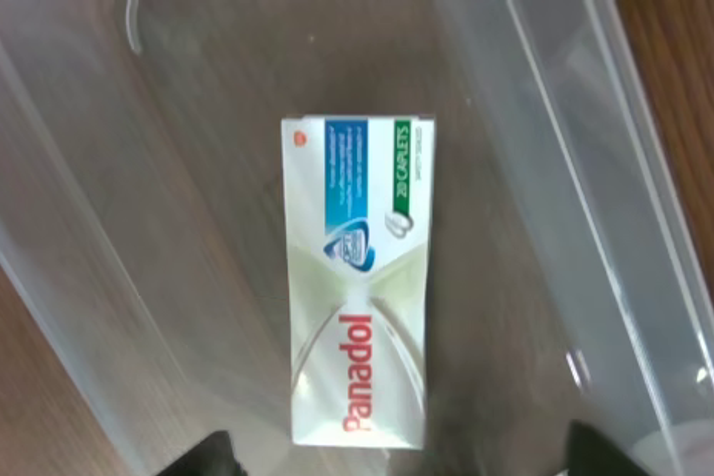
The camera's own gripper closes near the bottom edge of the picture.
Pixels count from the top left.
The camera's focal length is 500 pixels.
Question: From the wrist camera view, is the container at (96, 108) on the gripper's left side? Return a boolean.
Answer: true

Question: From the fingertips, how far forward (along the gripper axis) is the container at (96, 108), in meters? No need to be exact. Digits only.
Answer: 0.13

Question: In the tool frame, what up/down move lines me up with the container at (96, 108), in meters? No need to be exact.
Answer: 0.05 up

